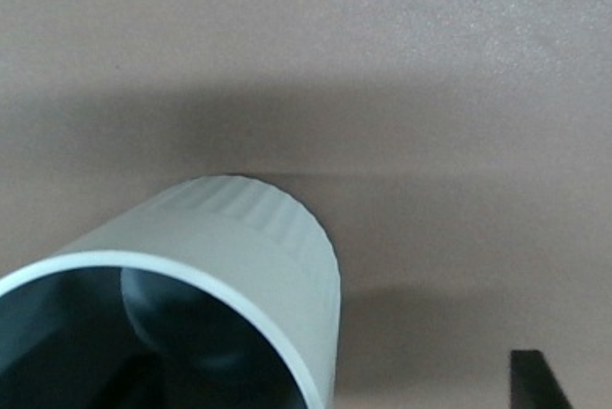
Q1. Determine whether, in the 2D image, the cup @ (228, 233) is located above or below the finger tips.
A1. above

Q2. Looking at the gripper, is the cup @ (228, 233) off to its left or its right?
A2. left

